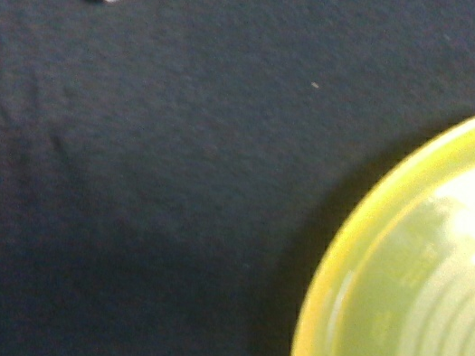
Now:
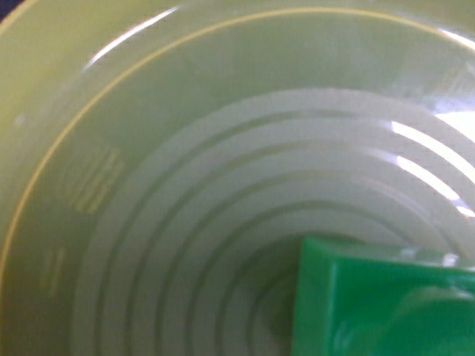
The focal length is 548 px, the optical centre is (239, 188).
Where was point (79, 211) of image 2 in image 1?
[402, 285]
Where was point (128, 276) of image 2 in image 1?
[436, 335]
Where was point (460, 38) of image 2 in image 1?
out of view
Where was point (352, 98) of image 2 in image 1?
out of view
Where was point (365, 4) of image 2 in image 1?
out of view
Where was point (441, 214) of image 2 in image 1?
out of view
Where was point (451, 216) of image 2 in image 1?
out of view
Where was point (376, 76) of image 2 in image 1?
out of view
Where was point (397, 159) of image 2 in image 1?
out of view
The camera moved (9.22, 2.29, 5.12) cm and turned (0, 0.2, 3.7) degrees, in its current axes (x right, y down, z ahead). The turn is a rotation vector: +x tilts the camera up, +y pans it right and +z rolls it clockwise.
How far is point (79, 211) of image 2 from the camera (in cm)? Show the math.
Same point in image 1: (402, 285)
Lens distortion: small
Corrected for the turn = (402, 285) rotated by (0, -0.2, -3.7) degrees = (406, 274)
Parallax in x = 406 − 79 = 327 px
Pixels from centre = 406 − 239 = 167 px
Depth = (focal length × move right − pixels from centre × move ahead) ÷ parallax = (548 × 9.22 − 167 × 5.12) ÷ 327 = (5052.56 − 855.04) ÷ 327 = 4197.52 ÷ 327 = 12.8 cm
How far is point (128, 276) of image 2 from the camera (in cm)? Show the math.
Same point in image 1: (436, 335)
Lens distortion: small
Corrected for the turn = (436, 335) rotated by (0, -0.2, -3.7) degrees = (443, 322)
Parallax in x = 443 − 128 = 315 px
Pixels from centre = 443 − 239 = 204 px
Depth = (focal length × move right − pixels from centre × move ahead) ÷ parallax = (548 × 9.22 − 204 × 5.12) ÷ 315 = (5052.56 − 1044.48) ÷ 315 = 4008.08 ÷ 315 = 12.7 cm
